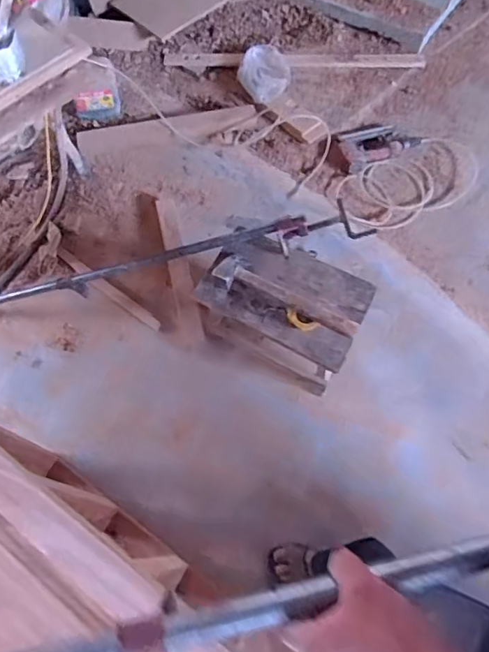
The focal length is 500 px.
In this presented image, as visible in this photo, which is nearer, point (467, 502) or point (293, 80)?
point (467, 502)

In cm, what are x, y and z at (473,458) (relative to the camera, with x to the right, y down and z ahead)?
(53.8, 30.4, 134.4)

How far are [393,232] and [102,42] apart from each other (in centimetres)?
135.6

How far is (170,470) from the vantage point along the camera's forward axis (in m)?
1.299

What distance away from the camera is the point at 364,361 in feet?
4.704

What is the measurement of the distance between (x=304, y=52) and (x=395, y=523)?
1.647 metres

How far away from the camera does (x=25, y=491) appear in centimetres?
70.0

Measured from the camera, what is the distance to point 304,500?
1315 millimetres

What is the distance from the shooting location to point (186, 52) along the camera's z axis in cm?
190.3

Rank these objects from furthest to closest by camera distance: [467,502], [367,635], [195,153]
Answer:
[195,153] > [467,502] > [367,635]

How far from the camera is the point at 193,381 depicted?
1384 millimetres

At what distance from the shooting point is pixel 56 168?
158.9cm

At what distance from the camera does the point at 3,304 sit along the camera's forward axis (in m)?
1.427

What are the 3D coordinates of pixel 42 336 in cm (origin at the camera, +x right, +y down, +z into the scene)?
(-59.2, 2.6, 142.0)

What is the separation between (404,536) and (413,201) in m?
1.007

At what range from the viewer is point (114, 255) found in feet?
5.024

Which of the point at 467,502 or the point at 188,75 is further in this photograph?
the point at 188,75

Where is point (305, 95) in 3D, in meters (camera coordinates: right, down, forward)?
(0.233, -0.899, 1.885)

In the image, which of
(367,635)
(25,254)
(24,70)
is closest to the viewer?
(367,635)

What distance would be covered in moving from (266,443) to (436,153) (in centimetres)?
116.3

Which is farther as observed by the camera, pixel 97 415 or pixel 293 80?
pixel 293 80

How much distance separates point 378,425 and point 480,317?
0.446 m

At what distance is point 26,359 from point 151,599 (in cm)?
91.8
